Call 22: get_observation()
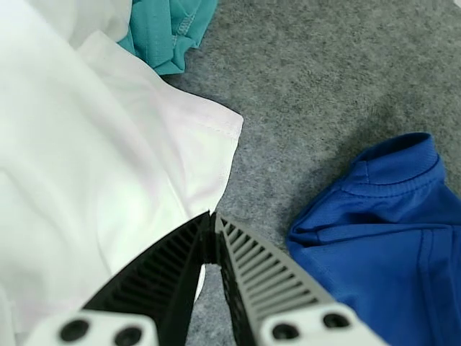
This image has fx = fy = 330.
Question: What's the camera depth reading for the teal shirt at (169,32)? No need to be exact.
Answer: 17 centimeters

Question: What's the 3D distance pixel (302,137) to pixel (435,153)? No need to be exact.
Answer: 7 centimeters

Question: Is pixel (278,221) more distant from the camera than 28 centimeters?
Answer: no

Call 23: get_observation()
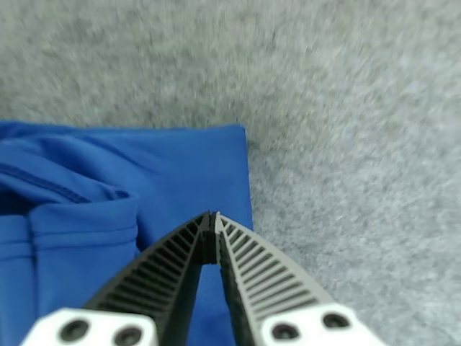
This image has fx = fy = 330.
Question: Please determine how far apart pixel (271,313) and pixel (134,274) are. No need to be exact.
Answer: 4 centimeters

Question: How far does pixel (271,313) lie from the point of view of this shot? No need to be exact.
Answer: 8 centimeters

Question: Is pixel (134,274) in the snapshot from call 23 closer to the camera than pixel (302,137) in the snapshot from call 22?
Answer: yes

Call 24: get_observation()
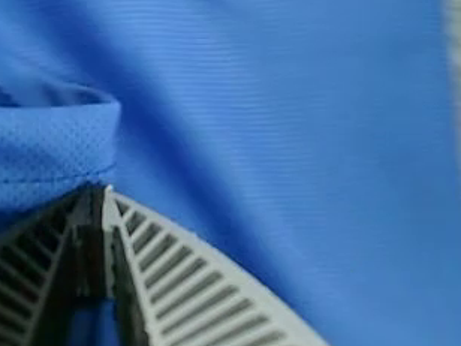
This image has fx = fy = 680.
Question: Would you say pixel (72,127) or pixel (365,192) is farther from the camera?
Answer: pixel (365,192)

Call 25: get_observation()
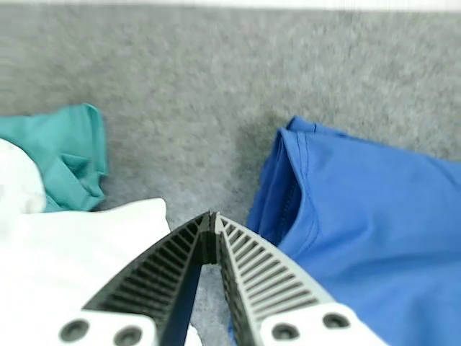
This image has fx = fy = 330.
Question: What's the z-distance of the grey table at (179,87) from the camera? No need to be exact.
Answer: 25 centimeters

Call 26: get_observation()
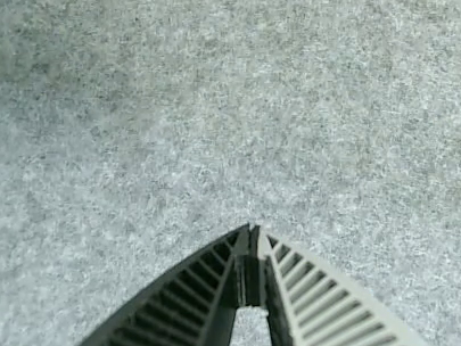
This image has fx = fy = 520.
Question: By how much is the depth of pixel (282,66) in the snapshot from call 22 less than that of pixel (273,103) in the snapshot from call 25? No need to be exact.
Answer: 4 centimeters

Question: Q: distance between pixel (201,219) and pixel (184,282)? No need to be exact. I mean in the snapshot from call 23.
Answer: 4 centimeters

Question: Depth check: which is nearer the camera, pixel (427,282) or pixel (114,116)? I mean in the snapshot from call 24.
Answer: pixel (114,116)

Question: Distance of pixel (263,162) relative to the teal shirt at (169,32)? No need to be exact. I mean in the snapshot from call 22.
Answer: 9 centimeters

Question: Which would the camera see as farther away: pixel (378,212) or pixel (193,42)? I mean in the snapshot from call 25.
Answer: pixel (193,42)

